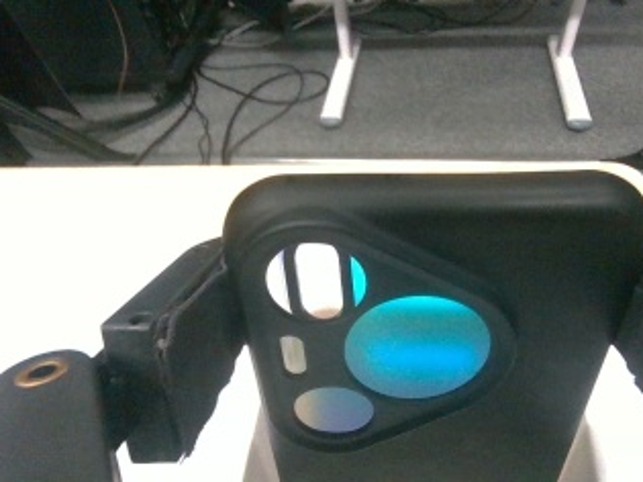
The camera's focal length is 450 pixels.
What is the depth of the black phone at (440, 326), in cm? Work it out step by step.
True size: about 7.2 cm
Opposite edges: (244, 328), (618, 325)
Size in the image = sqrt((618 - 244)^2 + (328 - 325)^2) = 374 px
Distance = focal length * true size / size in the image = 450 * 7.2 / 374 = 8.7 cm
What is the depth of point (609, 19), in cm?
171.3
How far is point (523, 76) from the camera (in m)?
1.51
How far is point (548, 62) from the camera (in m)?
1.56
